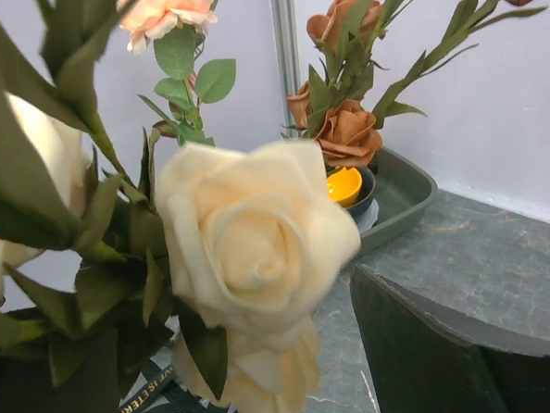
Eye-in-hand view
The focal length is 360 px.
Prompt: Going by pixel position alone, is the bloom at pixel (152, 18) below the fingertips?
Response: no

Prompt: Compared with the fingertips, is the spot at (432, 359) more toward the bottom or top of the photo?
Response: bottom

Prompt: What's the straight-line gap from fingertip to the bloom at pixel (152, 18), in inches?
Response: 8.7 in

